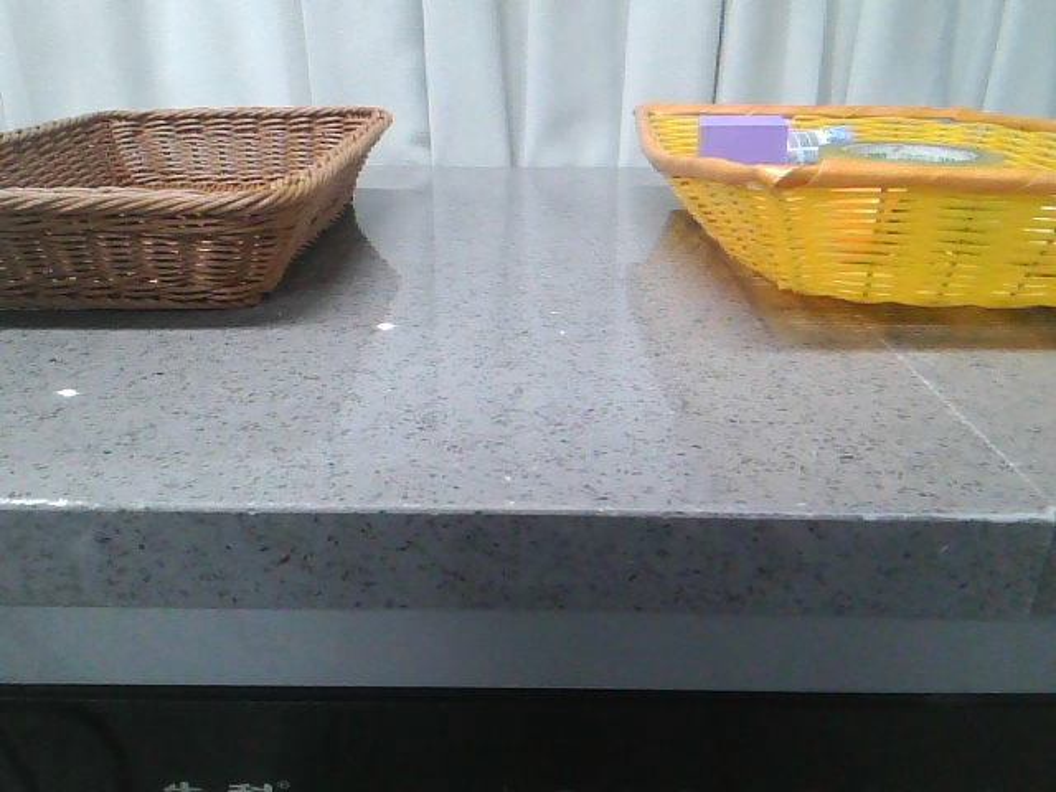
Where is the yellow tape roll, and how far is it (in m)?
(888, 152), 0.574 m
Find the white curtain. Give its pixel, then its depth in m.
(461, 83), 0.797 m
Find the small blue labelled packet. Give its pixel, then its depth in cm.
(801, 147), 64.0 cm
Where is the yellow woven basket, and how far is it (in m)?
(982, 231), 0.340 m
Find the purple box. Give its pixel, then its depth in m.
(746, 137), 0.568 m
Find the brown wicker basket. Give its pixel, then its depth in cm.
(114, 207), 35.9 cm
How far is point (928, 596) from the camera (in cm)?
25.8
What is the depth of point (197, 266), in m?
0.391
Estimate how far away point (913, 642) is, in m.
0.292
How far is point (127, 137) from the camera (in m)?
0.659
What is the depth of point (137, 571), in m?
0.261
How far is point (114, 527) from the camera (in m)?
0.254
